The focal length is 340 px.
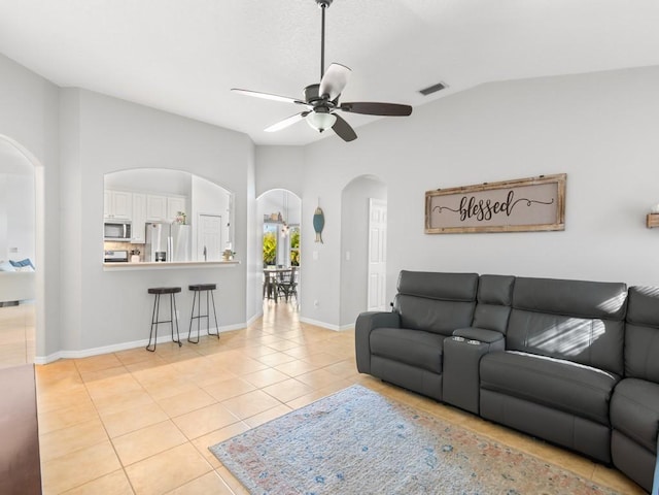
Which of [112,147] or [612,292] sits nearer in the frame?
[612,292]

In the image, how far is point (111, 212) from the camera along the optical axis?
21.0 ft

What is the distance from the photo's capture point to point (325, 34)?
112 inches

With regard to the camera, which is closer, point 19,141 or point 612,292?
point 612,292

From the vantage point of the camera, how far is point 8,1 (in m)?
2.56

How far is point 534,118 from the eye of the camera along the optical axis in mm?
3504

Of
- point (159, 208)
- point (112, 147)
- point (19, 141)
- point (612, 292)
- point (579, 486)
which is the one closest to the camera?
point (579, 486)

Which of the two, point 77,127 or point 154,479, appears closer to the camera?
point 154,479

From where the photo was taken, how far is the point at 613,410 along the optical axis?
2092mm

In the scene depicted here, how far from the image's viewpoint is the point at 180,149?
4.89 metres

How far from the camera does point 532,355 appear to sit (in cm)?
277

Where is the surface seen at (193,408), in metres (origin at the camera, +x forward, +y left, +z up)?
(2.92, 1.16, -1.37)

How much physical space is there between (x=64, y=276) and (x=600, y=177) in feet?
19.1

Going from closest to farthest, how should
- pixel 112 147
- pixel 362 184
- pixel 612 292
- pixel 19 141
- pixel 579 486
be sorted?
pixel 579 486
pixel 612 292
pixel 19 141
pixel 112 147
pixel 362 184

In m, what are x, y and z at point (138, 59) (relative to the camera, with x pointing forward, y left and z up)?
(3.34, 1.85, 1.82)

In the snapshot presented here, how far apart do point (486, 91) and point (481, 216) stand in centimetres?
139

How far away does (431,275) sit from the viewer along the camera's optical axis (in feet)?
12.4

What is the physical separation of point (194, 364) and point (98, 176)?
256 centimetres

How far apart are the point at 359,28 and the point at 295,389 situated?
127 inches

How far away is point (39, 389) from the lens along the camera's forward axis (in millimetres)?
3229

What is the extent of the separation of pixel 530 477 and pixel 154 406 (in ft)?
9.34

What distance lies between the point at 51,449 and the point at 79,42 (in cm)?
331

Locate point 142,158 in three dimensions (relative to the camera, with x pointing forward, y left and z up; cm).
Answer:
(454, 246, 117)
